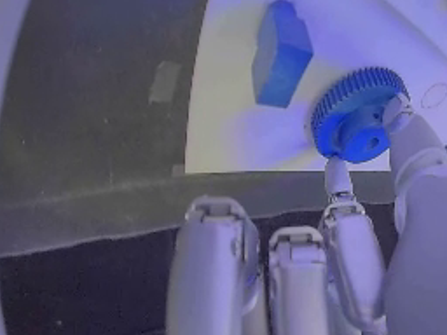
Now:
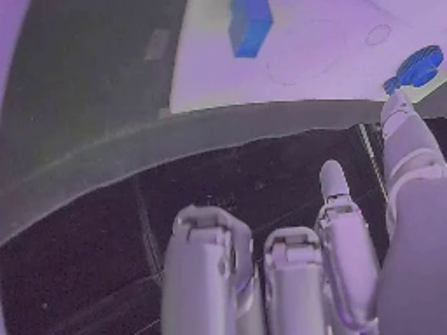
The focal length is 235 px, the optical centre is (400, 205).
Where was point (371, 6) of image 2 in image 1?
[431, 56]
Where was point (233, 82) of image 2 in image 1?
[261, 143]
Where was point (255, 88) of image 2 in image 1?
[289, 152]
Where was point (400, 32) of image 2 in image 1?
out of view
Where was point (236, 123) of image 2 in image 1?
[267, 191]
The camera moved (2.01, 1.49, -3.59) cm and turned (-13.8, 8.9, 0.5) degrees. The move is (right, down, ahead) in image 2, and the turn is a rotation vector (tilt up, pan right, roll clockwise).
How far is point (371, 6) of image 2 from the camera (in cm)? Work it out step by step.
Same point in image 1: (431, 56)
Lens distortion: too large to triangulate
Depth by eye ≈ 14.5 cm
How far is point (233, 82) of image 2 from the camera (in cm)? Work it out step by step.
Same point in image 1: (261, 143)
Lens distortion: too large to triangulate
Depth by eye ≈ 13.2 cm
